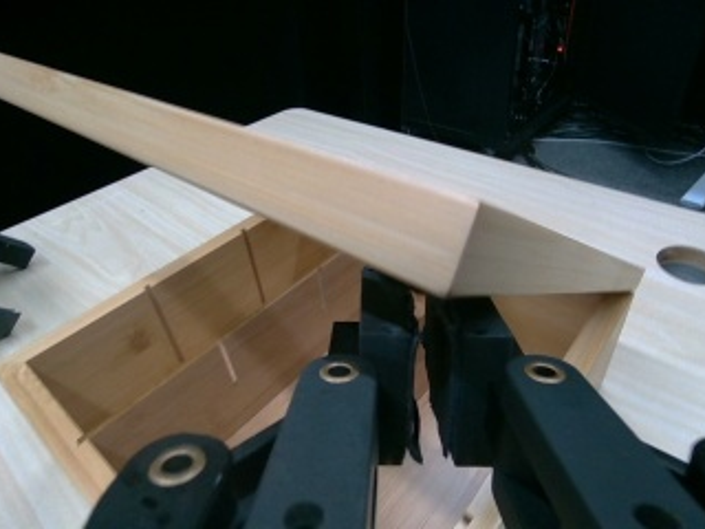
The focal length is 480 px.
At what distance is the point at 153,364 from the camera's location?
300 millimetres

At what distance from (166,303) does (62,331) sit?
55mm

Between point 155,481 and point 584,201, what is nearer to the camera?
point 155,481

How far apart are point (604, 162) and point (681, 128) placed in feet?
1.688

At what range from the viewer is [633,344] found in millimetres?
305

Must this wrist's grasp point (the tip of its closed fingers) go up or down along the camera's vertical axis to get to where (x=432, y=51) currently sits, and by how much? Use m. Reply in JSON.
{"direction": "up", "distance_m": 0.804}

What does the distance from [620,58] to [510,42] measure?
659 mm

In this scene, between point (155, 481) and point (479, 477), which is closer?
point (155, 481)

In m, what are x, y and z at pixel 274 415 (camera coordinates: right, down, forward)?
(-0.046, 0.089, 0.285)

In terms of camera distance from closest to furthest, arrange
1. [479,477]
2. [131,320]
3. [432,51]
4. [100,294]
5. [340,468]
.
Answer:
[340,468]
[479,477]
[131,320]
[100,294]
[432,51]

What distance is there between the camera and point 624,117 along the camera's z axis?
2.014 m

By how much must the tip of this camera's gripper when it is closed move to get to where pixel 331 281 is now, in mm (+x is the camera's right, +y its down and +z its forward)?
(-26, 4, 179)

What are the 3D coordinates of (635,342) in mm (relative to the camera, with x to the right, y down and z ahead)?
(186, 51, 305)

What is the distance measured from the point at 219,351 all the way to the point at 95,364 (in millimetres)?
82

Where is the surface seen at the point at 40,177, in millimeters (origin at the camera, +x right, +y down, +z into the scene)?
(-607, -170, 953)

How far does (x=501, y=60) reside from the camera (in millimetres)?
1666

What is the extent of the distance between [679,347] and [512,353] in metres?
0.296

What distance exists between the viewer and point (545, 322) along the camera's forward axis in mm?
271

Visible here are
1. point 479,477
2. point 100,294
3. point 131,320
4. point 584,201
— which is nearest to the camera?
point 479,477

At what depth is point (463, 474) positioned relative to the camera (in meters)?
0.245

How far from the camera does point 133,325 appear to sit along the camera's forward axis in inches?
10.94

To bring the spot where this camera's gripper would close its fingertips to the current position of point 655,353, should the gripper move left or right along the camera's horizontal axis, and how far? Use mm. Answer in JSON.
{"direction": "right", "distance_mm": 181}

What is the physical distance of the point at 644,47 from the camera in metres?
1.828

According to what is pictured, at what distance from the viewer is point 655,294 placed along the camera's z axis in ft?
1.113

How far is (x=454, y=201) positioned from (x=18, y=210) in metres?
1.107

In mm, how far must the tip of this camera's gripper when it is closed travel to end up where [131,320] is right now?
216

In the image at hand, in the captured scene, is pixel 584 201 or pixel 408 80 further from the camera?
pixel 408 80
